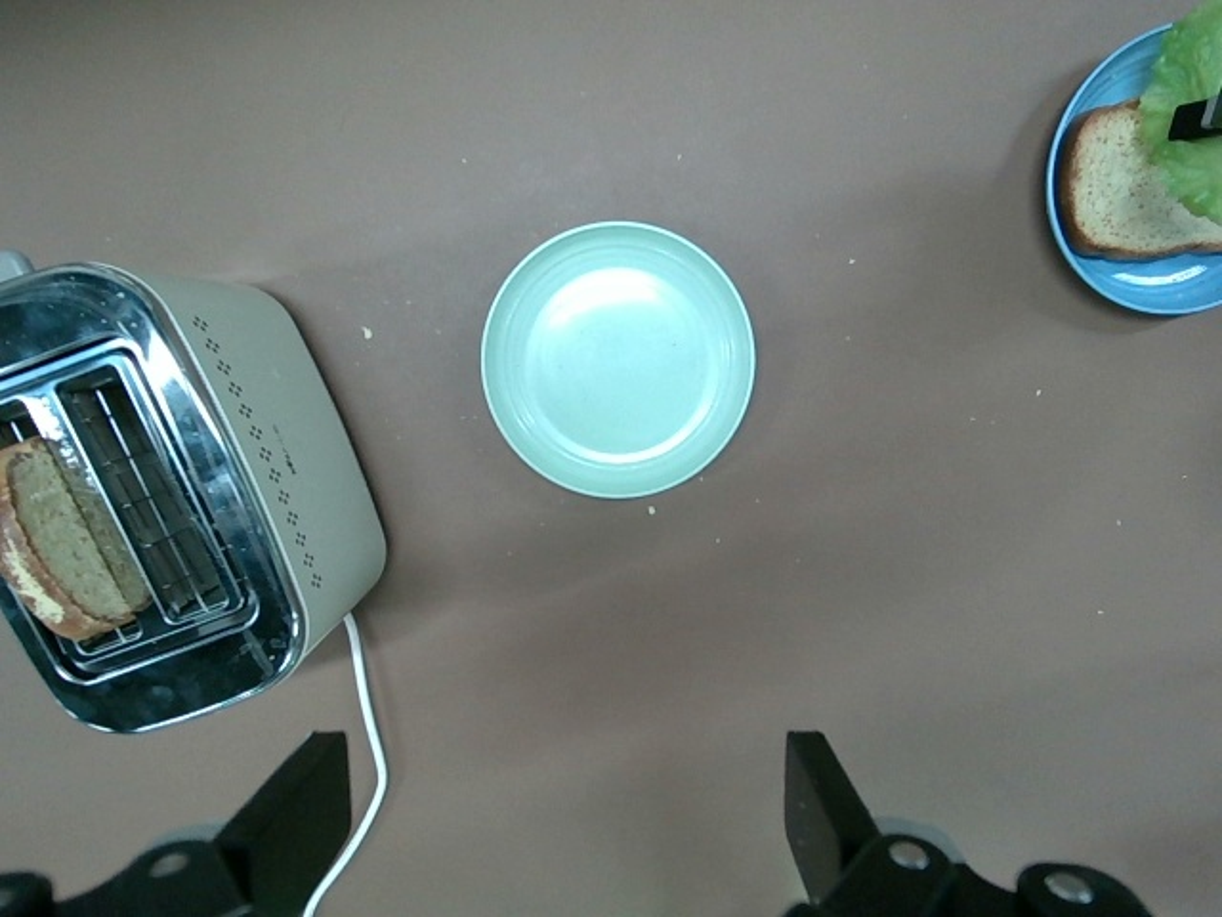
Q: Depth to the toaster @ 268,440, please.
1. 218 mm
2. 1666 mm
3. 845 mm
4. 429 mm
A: 4
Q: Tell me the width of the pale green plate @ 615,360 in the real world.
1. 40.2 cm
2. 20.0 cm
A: 2
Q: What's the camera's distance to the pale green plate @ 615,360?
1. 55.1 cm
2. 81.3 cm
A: 1
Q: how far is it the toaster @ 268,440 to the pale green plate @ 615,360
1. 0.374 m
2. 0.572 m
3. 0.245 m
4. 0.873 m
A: 3
